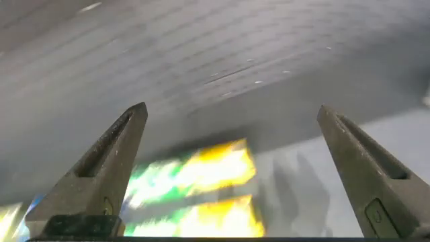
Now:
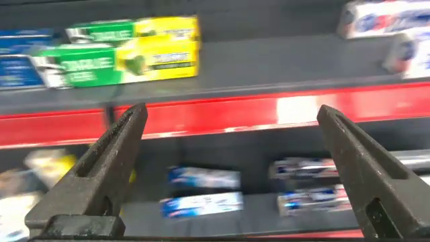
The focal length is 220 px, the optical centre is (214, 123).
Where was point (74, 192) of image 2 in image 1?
on the gripper
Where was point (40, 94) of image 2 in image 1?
out of view
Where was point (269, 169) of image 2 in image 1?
hidden
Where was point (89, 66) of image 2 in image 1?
out of view
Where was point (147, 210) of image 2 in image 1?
out of view
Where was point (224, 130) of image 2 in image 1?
out of view
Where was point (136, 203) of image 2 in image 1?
out of view
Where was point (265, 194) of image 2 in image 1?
out of view
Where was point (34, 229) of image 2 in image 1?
on the gripper
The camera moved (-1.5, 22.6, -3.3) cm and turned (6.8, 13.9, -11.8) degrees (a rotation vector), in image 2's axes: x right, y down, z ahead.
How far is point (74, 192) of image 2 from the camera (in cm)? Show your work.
Match in image 1: it moves with the camera, so can't triangulate
Depth by eye ≈ 7.2 cm
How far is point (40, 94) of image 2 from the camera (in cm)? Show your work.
Match in image 1: out of view, so can't triangulate
Depth by eye ≈ 26.6 cm
